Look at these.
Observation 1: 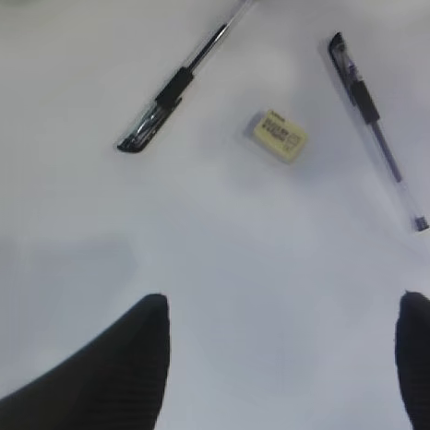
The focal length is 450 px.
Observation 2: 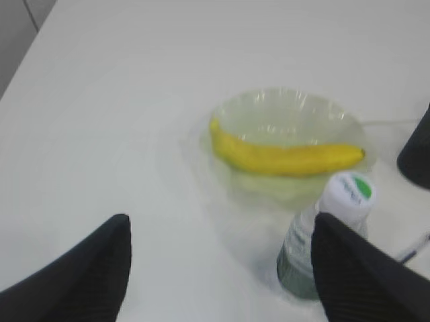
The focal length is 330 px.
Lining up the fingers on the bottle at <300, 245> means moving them 6.5cm to the right and 9.2cm down.
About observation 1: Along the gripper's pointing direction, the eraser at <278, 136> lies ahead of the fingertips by 19.1cm.
